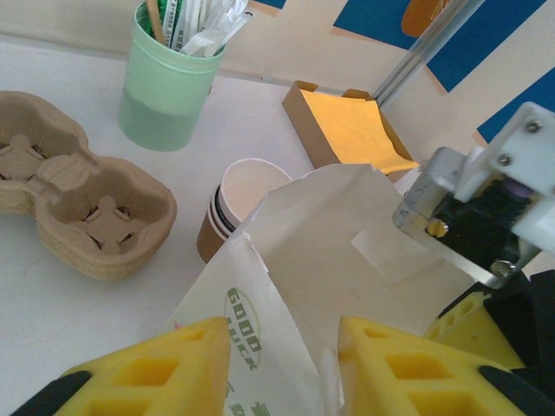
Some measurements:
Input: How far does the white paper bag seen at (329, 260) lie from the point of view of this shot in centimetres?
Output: 26.1
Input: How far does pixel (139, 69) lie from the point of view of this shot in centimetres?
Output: 38.4
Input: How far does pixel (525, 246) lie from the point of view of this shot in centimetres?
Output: 9.3
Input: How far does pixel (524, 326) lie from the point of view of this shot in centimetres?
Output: 13.5
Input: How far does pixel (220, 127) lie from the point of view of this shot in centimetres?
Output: 55.7
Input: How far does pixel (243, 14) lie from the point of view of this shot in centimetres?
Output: 37.2
